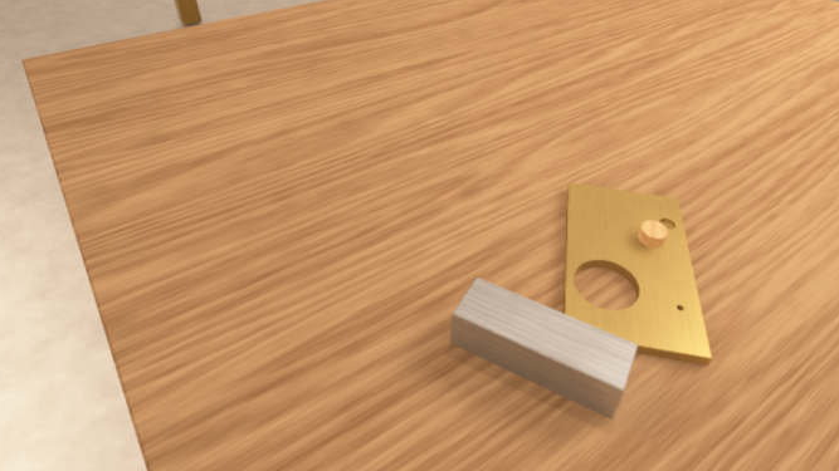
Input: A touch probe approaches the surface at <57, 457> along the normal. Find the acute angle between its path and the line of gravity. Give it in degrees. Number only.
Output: 0
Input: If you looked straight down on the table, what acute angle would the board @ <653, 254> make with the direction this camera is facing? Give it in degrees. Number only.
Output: 13
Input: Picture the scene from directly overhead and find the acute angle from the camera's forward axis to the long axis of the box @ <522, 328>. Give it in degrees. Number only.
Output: 60
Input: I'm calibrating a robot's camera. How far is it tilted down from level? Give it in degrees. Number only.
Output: 44
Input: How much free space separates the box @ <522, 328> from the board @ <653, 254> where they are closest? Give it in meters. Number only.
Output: 0.005
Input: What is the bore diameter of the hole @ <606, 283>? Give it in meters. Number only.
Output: 0.047
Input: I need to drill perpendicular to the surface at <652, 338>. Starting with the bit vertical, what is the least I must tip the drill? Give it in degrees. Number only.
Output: 0
